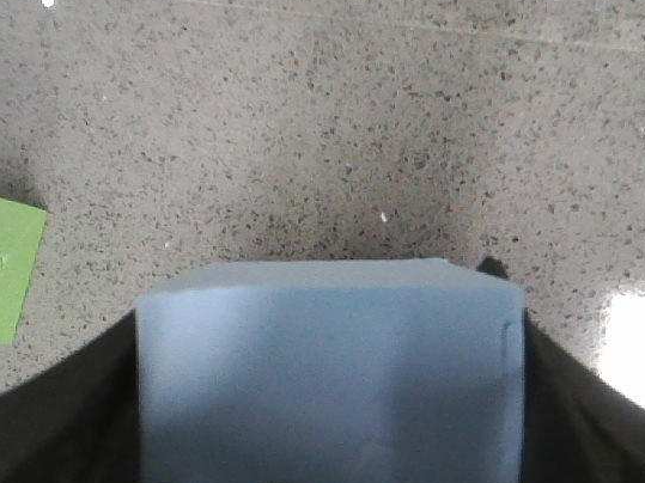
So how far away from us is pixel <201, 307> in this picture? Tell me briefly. Depth: 8.6 cm.
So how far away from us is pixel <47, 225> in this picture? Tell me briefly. Depth: 26.7 cm.
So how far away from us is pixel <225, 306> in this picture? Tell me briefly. Depth: 8.6 cm.
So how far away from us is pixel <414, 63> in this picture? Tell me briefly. Depth: 23.0 cm.
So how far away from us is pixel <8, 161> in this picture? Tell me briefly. Depth: 27.9 cm.
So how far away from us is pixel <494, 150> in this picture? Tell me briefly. Depth: 21.6 cm.
